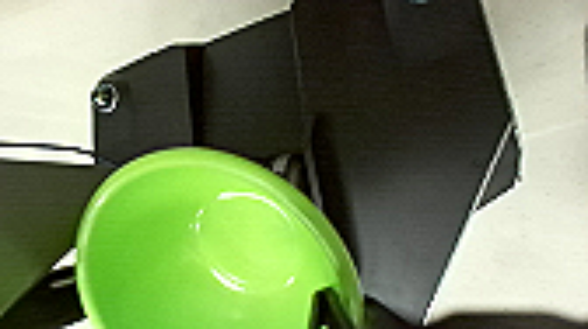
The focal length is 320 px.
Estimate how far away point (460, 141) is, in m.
0.357
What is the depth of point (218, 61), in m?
0.545
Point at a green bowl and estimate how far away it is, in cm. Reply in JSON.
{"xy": [211, 250], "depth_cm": 17.8}
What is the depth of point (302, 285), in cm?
16.4
